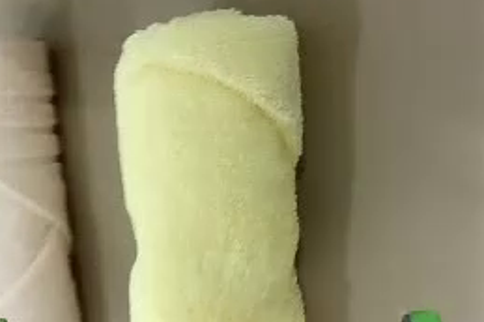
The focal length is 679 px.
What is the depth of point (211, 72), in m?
0.259
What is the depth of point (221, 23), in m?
0.262
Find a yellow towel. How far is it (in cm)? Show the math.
Pixel: (213, 235)
Edges: (136, 253), (298, 250)
Span in pixels = √((298 − 136)² + (253 − 250)²) = 162 px
True span ≈ 6.8 cm
Distance = focal length × true span ÷ span in pixels = 679 × 6.8 ÷ 162 = 28.5 cm
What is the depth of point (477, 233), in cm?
25.5
